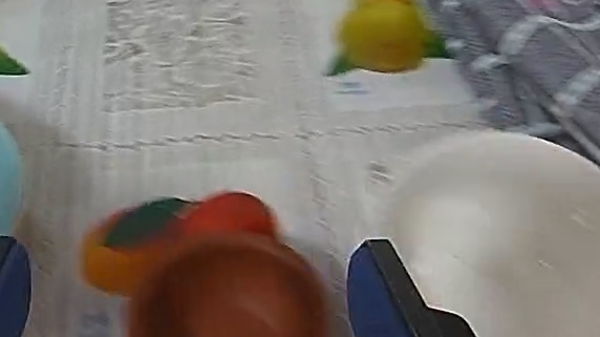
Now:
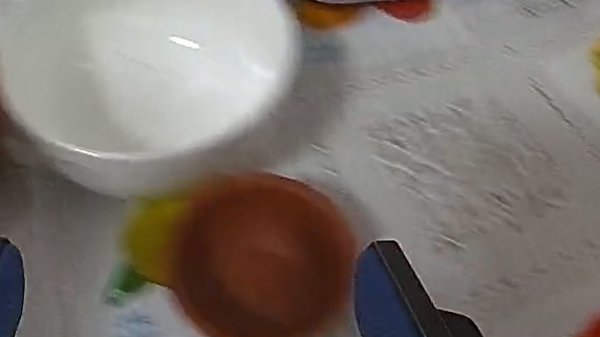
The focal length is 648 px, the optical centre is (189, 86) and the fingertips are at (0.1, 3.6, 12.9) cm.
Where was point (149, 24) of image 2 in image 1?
[515, 235]
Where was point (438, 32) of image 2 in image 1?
out of view
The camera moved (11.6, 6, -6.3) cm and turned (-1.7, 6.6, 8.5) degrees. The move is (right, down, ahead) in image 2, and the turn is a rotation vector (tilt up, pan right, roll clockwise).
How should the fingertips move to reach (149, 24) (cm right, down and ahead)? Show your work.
Same point in image 1: (515, 235)
Lens distortion: too large to triangulate
Estimated depth ~ 30.5 cm
Right of the camera = (x - centre x) * depth / focal length = (149 - 189) * 30.5 / 648 = -1.9 cm
Down from the camera = (y - centre y) * depth / focal length = (24 - 86) * 30.5 / 648 = -2.9 cm
Offset = (right, down, depth) - fingertips = (-1.9, -2.9, 30.5) - (0.1, 3.6, 12.9) = (-2.0, -6.5, 17.6) cm
Between the fingers? no
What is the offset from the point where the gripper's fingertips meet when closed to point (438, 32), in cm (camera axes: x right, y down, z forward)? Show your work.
Same point in image 1: out of view, so can't triangulate
Estimated depth ~ 33.2 cm
Right of the camera ~ 13.5 cm
Down from the camera ~ -3.0 cm
Offset = (right, down, depth) - fingertips = (13.5, -3.0, 33.2) - (0.1, 3.6, 12.9) = (13.4, -6.6, 20.3) cm
Between the fingers? no
